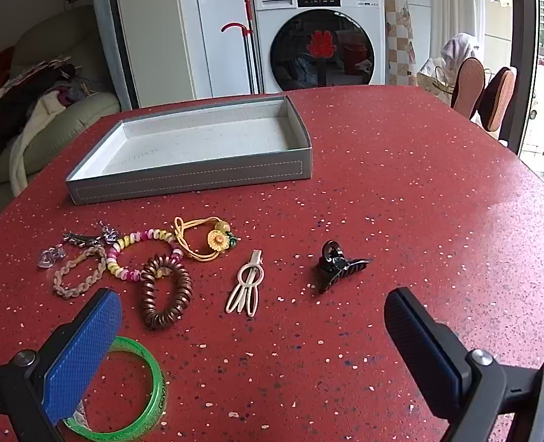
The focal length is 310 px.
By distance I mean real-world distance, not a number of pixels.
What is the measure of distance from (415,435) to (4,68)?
2.541 m

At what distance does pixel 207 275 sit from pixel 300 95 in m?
0.472

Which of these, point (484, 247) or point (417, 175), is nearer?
point (484, 247)

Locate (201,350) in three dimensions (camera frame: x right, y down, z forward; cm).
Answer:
(-4.4, 8.3, 18.3)

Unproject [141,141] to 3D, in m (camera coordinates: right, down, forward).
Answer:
(-0.210, -0.128, 0.462)

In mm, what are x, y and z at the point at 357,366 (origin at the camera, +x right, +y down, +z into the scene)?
(52, 87, 166)

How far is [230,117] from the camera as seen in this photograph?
0.485m

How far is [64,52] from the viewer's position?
123.2 centimetres

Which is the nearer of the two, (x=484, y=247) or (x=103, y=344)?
(x=103, y=344)

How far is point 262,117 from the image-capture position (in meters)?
0.489

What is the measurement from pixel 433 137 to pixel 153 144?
0.420m

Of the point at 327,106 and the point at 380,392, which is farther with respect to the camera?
the point at 327,106

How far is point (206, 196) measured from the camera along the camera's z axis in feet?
1.059

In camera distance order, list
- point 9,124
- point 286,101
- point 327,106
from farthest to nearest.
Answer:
1. point 9,124
2. point 327,106
3. point 286,101

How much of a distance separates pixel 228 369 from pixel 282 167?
0.211 m

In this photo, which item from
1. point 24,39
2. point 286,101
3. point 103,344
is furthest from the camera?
point 24,39

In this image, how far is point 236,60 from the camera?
4.408 ft

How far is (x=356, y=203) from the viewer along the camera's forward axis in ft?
0.961

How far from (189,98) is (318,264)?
114.2 centimetres

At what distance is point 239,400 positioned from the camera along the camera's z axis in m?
0.155

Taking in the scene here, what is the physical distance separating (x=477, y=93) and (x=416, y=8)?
0.773m

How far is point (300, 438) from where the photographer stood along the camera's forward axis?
0.444 ft

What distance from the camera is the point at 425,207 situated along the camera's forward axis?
0.909 feet
